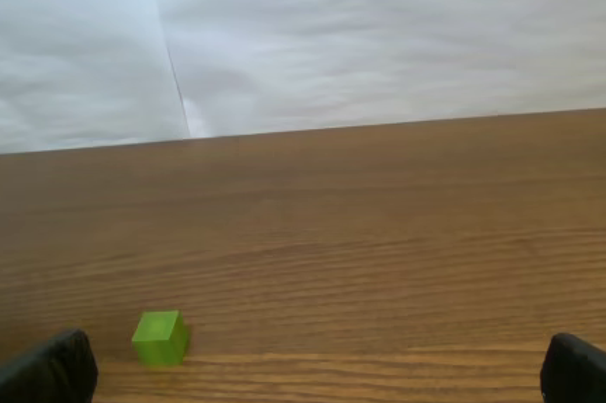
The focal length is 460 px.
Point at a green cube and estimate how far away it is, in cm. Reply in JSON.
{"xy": [160, 337], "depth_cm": 30.4}
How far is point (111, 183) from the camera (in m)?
0.56
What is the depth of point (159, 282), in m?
0.40
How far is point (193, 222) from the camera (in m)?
0.47
